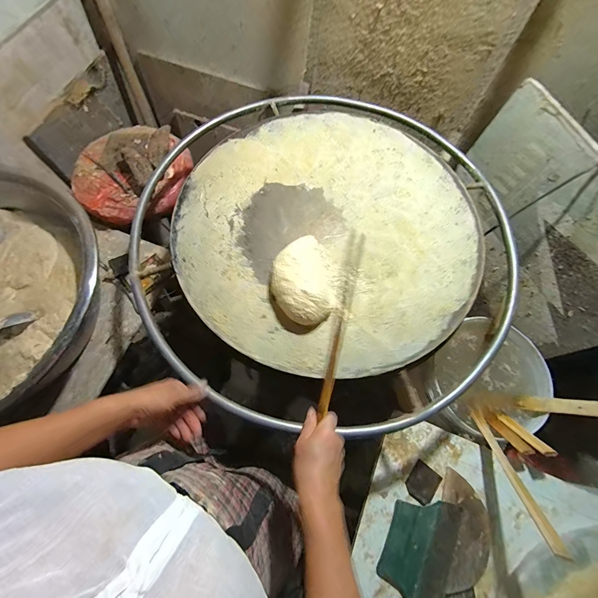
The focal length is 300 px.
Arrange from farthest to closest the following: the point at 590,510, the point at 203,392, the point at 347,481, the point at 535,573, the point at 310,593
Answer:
the point at 347,481, the point at 590,510, the point at 535,573, the point at 203,392, the point at 310,593

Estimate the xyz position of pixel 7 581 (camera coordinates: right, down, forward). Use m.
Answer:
(-0.169, 0.164, 0.176)

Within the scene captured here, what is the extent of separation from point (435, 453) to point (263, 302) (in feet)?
1.625

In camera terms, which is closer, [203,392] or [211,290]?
[203,392]

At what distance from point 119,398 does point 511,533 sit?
784 millimetres

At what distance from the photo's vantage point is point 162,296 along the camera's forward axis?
4.295 ft

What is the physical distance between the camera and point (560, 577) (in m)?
0.557

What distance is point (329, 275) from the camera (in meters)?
0.587

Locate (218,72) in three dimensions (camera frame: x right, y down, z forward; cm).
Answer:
(-26.5, -74.3, 99.3)

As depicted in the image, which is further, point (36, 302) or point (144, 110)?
point (144, 110)

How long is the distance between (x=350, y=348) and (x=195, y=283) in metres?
0.312

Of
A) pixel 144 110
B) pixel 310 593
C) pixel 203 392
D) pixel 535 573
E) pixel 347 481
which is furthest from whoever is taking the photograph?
pixel 144 110

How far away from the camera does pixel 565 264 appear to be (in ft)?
2.462

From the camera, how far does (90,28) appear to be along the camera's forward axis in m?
0.901

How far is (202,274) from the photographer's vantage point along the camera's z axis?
1.903 feet

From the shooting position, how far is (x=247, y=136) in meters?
0.721

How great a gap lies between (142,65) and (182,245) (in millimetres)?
841

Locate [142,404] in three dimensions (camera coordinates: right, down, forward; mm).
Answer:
(-231, 156, 446)

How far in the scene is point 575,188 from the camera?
0.682 metres

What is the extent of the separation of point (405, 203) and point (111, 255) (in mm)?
756

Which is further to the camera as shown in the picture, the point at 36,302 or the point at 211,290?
the point at 36,302

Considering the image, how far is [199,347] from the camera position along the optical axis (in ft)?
4.511

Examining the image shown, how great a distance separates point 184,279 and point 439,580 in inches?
29.57
